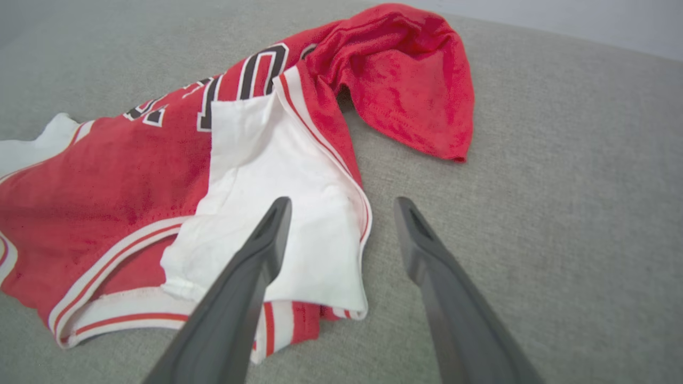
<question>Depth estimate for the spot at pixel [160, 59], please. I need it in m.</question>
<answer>That's 0.272 metres.</answer>
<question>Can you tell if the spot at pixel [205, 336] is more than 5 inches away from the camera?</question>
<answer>No.</answer>
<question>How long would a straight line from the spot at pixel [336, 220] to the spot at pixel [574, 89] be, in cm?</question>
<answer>~24.1 centimetres</answer>
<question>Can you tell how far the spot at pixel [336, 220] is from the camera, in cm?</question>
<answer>13.4 centimetres, roughly.</answer>
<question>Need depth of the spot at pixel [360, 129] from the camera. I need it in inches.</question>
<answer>7.9 inches or so.</answer>
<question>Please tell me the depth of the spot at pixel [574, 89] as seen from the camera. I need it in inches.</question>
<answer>Somewhere near 8.5 inches.</answer>
